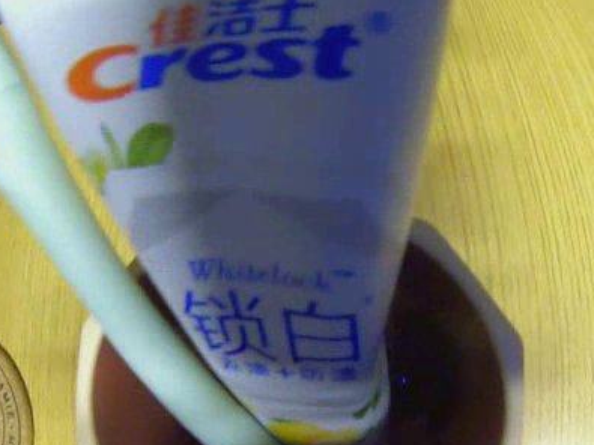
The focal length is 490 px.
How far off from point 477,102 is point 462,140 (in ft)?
0.073

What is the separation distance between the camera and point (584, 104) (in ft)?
0.577

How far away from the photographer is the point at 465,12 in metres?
0.203

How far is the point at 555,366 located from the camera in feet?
0.472

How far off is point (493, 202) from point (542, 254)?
0.029 m

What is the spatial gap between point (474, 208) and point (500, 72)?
0.244ft

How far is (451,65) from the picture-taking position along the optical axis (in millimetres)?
193

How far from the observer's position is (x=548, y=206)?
0.539 ft

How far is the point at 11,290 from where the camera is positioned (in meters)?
0.196

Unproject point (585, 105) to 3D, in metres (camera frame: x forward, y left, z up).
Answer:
(0.175, -0.123, 0.060)

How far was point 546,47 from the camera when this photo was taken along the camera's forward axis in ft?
0.619

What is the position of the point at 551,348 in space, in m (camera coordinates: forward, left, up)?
(0.146, -0.089, -0.049)

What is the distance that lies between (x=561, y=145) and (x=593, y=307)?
0.074 metres

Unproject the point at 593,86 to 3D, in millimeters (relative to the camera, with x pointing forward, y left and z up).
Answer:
(178, -130, 72)

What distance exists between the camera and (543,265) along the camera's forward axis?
157 millimetres

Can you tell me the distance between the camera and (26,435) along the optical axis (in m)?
0.170

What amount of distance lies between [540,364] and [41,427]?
20.4 centimetres
